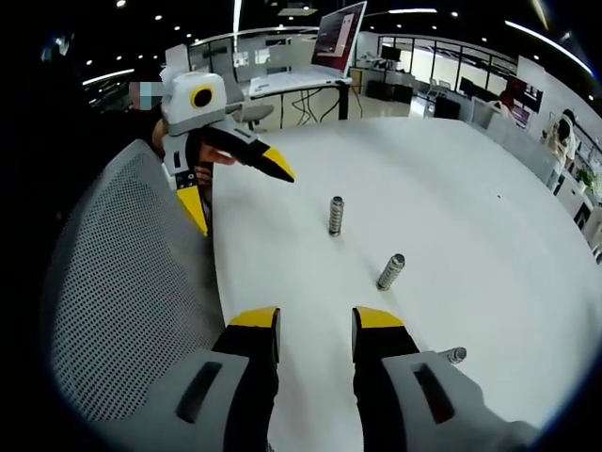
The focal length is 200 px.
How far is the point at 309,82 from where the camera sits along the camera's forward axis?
0.408 metres

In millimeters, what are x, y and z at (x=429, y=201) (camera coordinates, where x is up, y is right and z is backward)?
(40, 218, -313)

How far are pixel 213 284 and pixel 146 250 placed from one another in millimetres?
104

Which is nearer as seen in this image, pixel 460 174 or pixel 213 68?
pixel 460 174

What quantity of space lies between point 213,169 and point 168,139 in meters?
0.249

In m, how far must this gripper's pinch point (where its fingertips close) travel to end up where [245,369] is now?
0.077

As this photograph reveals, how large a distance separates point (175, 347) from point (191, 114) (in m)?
0.247

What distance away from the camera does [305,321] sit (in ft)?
0.619

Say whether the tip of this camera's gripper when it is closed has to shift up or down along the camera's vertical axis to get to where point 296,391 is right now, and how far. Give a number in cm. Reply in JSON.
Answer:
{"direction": "down", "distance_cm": 9.5}

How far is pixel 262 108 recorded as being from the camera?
194.7 cm

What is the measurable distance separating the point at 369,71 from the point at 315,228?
510.7cm

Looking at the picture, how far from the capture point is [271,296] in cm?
21.0

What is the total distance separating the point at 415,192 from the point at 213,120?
1.134 feet

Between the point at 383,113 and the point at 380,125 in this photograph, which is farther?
the point at 383,113

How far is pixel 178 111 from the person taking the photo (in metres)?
0.153

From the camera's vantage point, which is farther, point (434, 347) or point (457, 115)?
point (457, 115)

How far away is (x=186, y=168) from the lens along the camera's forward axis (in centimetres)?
17.1

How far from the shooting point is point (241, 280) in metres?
0.225

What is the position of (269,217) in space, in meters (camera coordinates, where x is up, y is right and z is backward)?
(0.010, -0.059, -0.296)

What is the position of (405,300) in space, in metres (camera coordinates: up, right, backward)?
(-0.088, 0.110, -0.196)

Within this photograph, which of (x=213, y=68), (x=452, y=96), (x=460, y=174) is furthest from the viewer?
(x=213, y=68)

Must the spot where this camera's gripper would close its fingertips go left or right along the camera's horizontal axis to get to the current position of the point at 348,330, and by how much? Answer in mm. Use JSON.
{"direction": "right", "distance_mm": 36}

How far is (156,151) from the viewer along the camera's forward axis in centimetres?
21.6

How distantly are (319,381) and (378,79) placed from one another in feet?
17.344

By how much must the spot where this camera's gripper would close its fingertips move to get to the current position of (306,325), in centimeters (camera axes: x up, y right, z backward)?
(-4.3, -0.7, -6.1)

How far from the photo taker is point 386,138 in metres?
0.499

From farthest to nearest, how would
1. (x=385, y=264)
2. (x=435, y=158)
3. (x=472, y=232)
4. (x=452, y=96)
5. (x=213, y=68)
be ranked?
(x=213, y=68)
(x=452, y=96)
(x=435, y=158)
(x=472, y=232)
(x=385, y=264)
